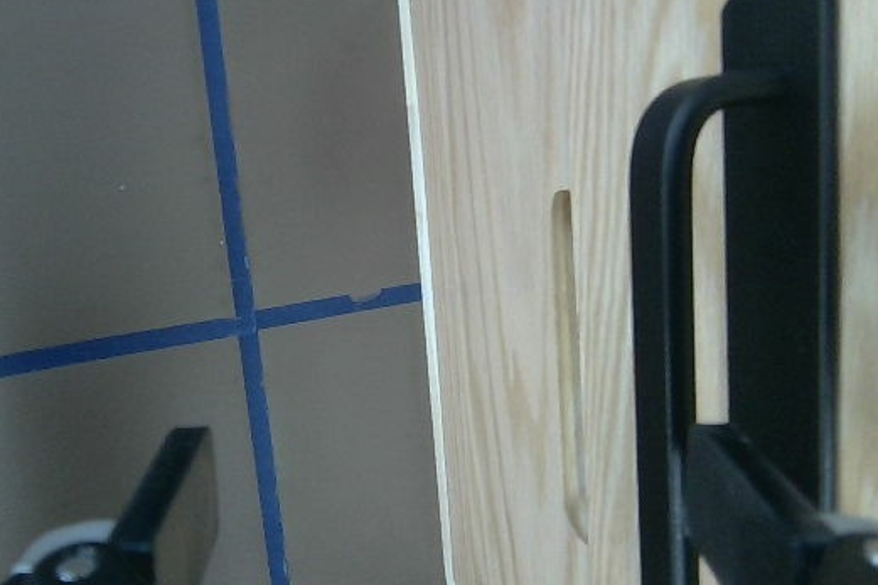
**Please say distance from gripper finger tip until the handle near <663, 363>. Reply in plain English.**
Around 4.6 centimetres, I'd say.

